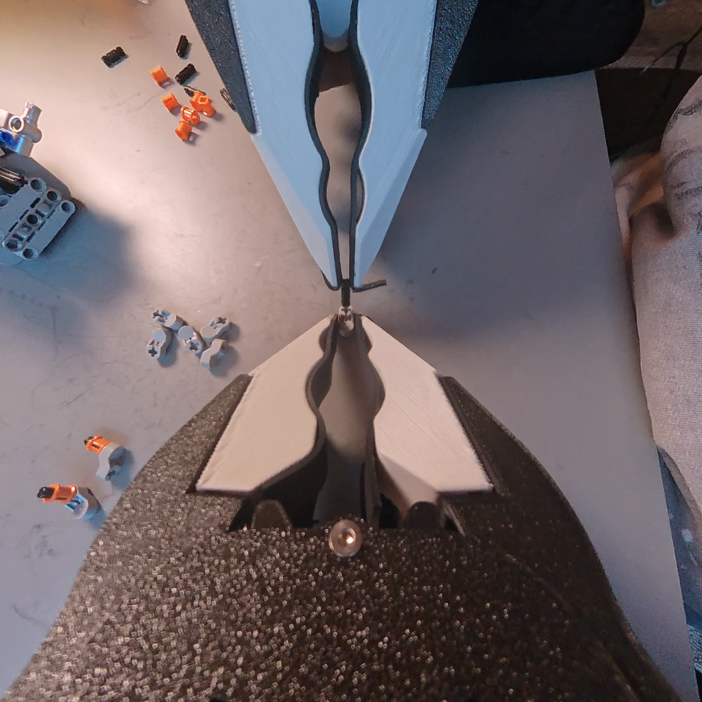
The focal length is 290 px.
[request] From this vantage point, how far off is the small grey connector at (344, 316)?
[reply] About 0.149 metres.
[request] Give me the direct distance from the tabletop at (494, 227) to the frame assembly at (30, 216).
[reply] About 0.251 metres.
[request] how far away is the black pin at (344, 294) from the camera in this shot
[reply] About 0.142 metres.
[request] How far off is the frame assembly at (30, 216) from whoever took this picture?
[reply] About 0.155 metres.
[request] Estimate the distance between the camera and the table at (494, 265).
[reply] About 0.162 metres.
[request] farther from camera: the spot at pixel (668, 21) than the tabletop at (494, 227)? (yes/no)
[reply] Yes.
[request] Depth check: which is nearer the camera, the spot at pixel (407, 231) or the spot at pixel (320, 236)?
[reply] The spot at pixel (320, 236).
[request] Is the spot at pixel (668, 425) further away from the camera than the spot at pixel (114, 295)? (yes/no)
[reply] No.
